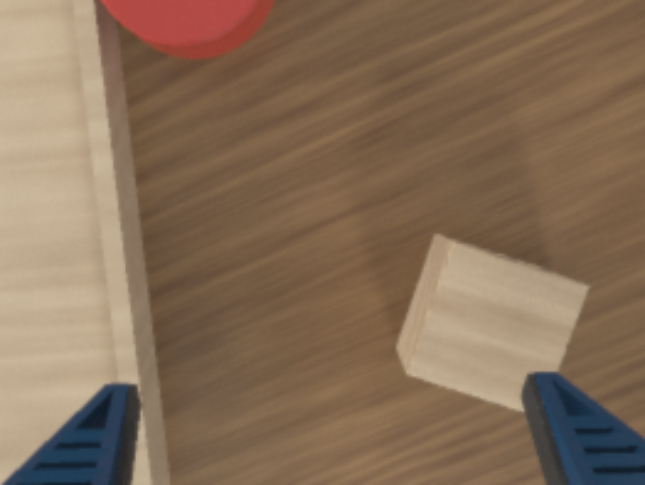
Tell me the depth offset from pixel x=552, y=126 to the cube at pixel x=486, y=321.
-32 mm
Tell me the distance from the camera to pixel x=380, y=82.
237 mm
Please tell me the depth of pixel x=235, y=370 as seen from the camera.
243 mm
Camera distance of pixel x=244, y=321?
242 mm
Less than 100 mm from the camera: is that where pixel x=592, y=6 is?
no
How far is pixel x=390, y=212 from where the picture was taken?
239 mm
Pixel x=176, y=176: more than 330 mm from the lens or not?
no
